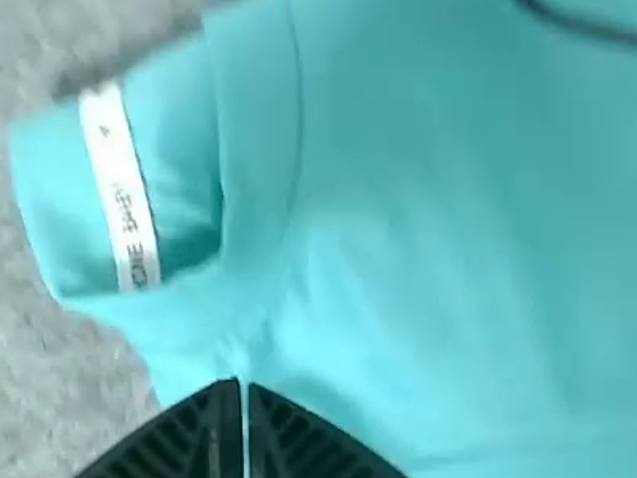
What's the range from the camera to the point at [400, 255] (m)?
About 0.162m.
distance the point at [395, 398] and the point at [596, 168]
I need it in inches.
About 2.7in.
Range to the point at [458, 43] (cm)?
About 16.5cm.
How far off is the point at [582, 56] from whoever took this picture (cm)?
About 16.8cm.
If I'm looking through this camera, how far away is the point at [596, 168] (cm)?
About 16.7cm.
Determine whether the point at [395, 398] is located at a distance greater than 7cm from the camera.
Yes.
